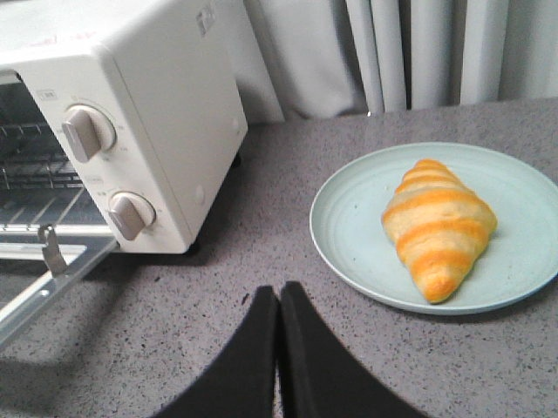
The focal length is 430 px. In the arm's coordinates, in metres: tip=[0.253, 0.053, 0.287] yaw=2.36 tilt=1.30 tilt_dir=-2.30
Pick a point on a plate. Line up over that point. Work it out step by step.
Plate: pixel (518, 263)
Where the gripper would land: below the image
Gap right in the image: about 0.143 m
Gap up in the image: about 0.147 m
Image right, in the arm's axes = (cos(yaw), sin(yaw)) = (cos(2.36), sin(2.36)) = (-0.710, 0.704)
Image up, in the arm's axes = (-sin(yaw), cos(yaw)) = (-0.704, -0.710)
Move = gap right * image right + gap up * image up = 0.143 * (-0.710, 0.704) + 0.147 * (-0.704, -0.710) = (-0.205, -0.004) m
Goal = tip + move = (0.253, 0.053) + (-0.205, -0.004) = (0.048, 0.049) m
Distance to move = sqrt((-0.205)^2 + (-0.004)^2) = 0.205 m
Lined up already (within 0.02 m)? 0.205 >= 0.02, so no
